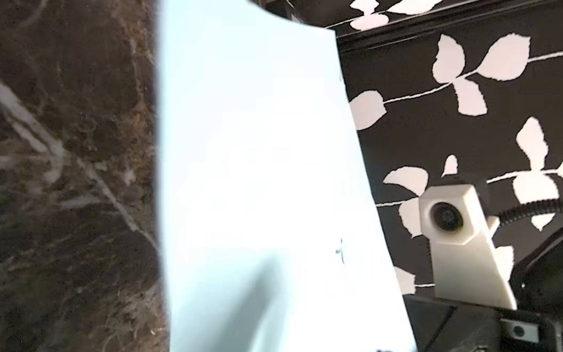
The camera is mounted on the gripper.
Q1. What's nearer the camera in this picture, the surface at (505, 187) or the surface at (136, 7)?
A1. That's the surface at (136, 7).

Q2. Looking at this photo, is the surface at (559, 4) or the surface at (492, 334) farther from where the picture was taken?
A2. Probably the surface at (559, 4).

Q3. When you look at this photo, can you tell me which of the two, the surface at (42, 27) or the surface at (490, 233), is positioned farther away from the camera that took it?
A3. The more distant is the surface at (490, 233).

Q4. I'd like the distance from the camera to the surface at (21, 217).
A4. The camera is 14.9 cm from the surface at (21, 217).

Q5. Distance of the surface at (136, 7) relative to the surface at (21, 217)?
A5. 13.5 cm or so.

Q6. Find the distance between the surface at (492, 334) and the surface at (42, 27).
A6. It comes to 26.7 cm.

